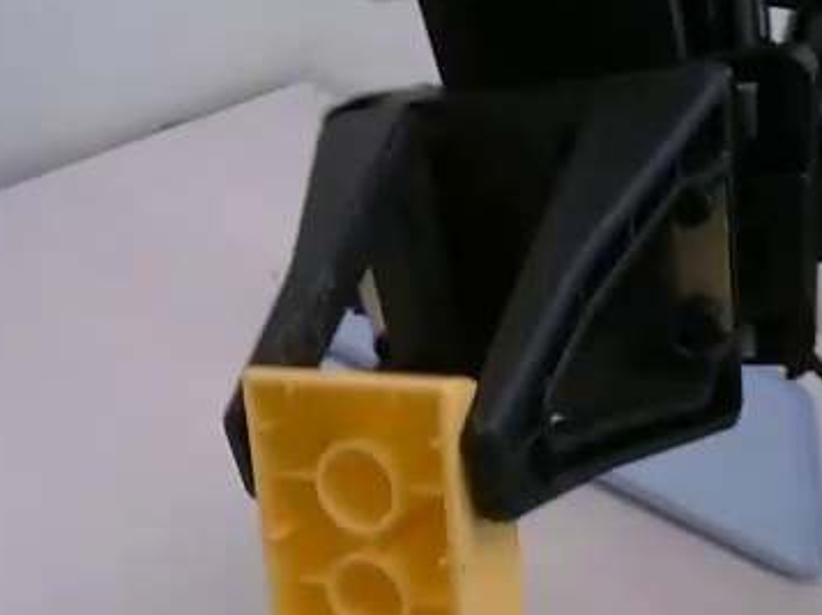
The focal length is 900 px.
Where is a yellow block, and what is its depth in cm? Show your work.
Pixel: (364, 547)
Edge pixels: (265, 555), (515, 526)
Size in the image = sqrt((515 - 265)^2 + (555 - 526)^2) = 252 px
True size: about 3.5 cm
Depth = focal length * true size / size in the image = 900 * 3.5 / 252 = 12.5 cm
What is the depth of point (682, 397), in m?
0.160
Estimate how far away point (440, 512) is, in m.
0.116
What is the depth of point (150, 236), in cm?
56.7
